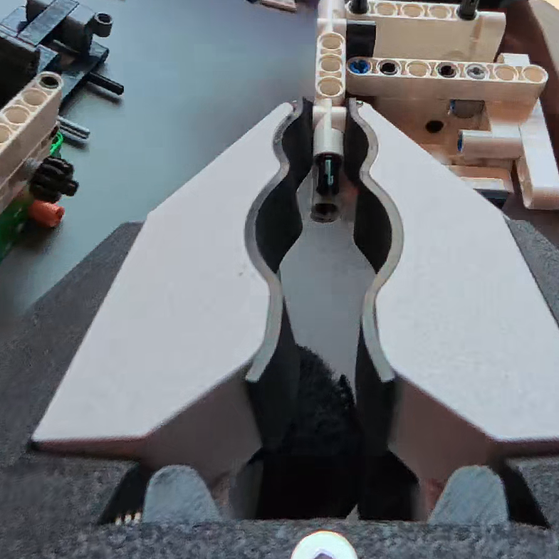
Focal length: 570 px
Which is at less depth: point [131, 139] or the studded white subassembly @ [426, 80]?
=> Looks like the studded white subassembly @ [426, 80].
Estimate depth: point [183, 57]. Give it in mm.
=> That's 282 millimetres.
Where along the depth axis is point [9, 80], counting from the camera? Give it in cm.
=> 16.0 centimetres, roughly.
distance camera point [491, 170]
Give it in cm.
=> The depth is 15.0 centimetres.
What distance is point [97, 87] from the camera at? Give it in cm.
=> It's about 25.0 centimetres away.
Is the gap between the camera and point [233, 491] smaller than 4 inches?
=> No
